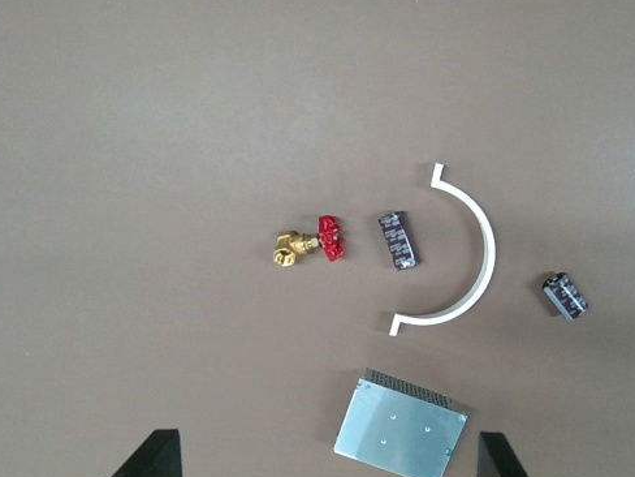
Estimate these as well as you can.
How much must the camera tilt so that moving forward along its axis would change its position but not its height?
79 deg
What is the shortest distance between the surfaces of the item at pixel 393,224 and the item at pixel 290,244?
0.07 meters
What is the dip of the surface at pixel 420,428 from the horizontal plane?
1 deg
